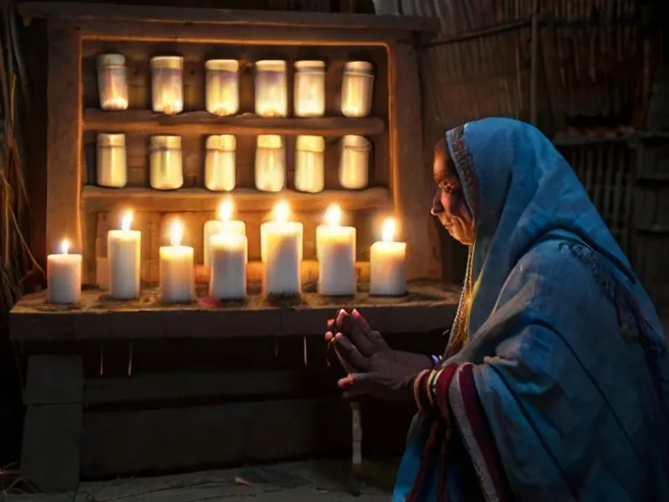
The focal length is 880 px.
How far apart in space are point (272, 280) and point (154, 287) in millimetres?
534

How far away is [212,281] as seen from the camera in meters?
2.98

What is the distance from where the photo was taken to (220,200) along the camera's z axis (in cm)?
333

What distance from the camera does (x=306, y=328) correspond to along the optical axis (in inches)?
114

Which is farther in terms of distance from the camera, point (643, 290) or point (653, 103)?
point (653, 103)

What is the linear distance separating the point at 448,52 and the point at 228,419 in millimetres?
2862

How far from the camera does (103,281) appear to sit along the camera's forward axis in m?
3.23

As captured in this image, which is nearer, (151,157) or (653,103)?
(151,157)

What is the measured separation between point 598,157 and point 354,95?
12.1 ft

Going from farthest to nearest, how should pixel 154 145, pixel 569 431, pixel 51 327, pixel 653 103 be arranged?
pixel 653 103 > pixel 154 145 > pixel 51 327 > pixel 569 431

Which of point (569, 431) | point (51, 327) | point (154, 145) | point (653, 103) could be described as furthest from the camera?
point (653, 103)

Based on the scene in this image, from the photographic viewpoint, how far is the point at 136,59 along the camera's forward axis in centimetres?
330

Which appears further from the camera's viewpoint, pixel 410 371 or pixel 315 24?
pixel 315 24

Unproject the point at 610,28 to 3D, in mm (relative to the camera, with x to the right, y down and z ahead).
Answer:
(1760, -1414, 5609)

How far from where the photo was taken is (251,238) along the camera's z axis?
135 inches

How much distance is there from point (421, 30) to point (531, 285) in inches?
73.1

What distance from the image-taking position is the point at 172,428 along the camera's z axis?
9.92 ft

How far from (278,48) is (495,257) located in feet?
5.89

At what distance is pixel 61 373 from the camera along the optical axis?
9.36 ft

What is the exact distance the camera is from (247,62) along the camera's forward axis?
3.36m

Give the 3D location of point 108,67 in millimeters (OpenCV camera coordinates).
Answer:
(-818, -664, 3209)

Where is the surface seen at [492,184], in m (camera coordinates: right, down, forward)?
(0.33, -0.14, 1.86)

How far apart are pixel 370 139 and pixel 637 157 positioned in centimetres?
360
